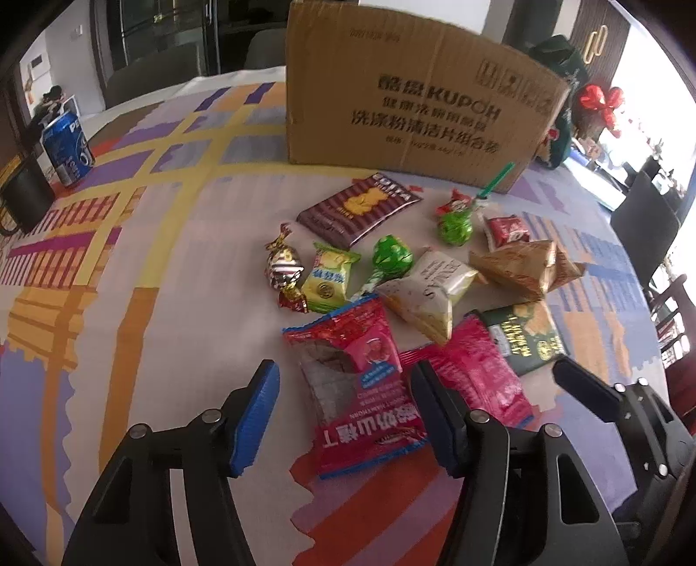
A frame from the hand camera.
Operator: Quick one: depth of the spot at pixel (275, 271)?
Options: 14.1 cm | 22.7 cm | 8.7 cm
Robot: 14.1 cm
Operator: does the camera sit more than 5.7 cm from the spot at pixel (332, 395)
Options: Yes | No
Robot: Yes
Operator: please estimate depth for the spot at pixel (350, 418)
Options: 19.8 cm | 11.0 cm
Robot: 11.0 cm
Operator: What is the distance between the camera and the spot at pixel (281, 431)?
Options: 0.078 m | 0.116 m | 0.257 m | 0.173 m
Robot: 0.116 m
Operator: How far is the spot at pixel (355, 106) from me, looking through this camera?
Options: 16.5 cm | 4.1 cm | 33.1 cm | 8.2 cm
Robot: 16.5 cm
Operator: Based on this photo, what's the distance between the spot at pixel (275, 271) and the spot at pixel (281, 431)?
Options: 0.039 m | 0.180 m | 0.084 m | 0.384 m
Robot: 0.084 m
